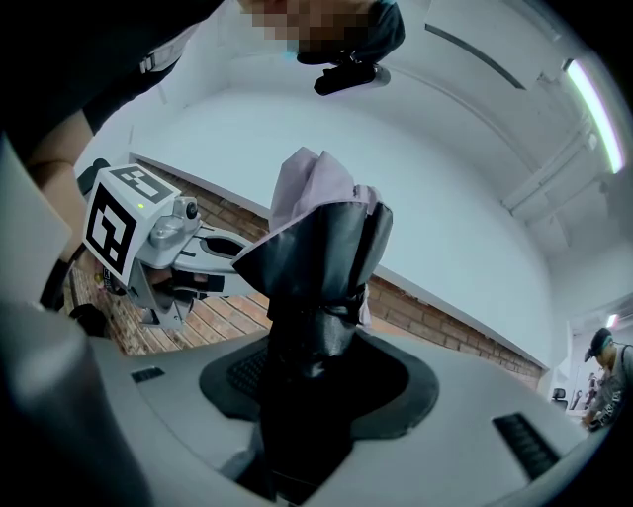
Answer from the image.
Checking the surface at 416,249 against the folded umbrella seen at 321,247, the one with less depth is the folded umbrella seen at 321,247.
